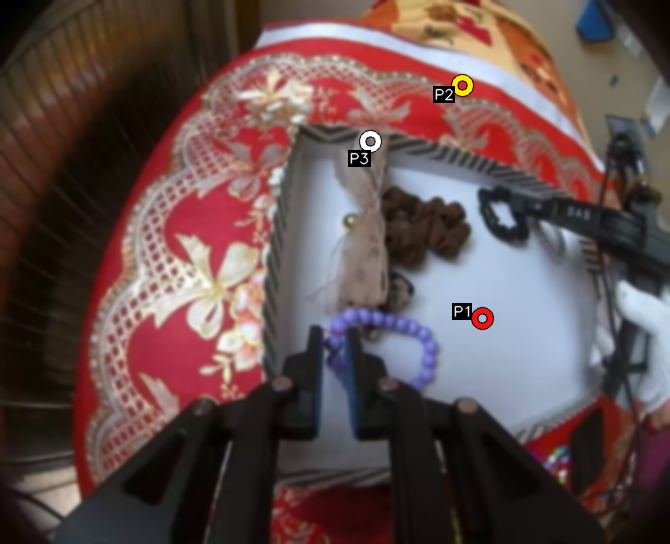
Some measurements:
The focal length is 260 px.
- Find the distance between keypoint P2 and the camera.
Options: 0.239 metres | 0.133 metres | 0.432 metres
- 0.239 metres
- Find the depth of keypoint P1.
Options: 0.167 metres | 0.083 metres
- 0.167 metres
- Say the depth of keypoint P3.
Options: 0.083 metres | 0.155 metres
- 0.155 metres
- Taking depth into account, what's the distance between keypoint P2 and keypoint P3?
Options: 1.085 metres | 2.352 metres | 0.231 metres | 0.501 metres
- 0.231 metres
